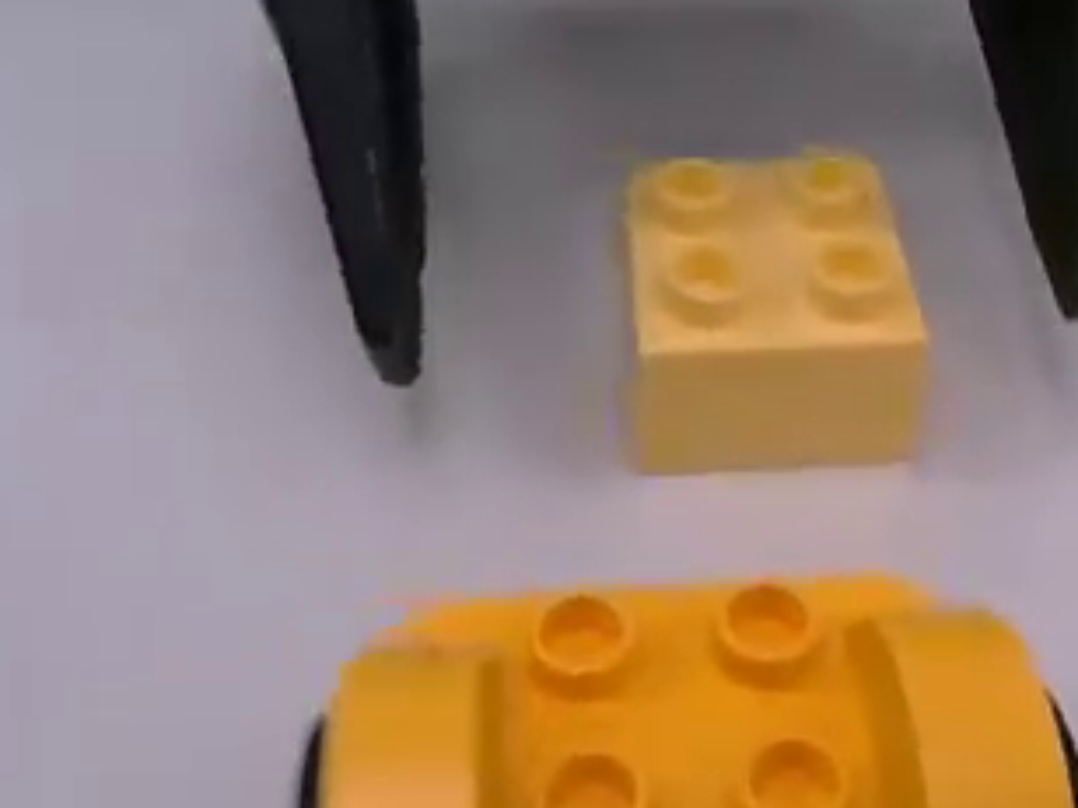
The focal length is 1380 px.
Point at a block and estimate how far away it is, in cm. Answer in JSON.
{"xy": [771, 288], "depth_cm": 15.5}
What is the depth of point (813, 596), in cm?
12.5
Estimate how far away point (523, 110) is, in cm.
21.2
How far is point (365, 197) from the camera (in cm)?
14.0
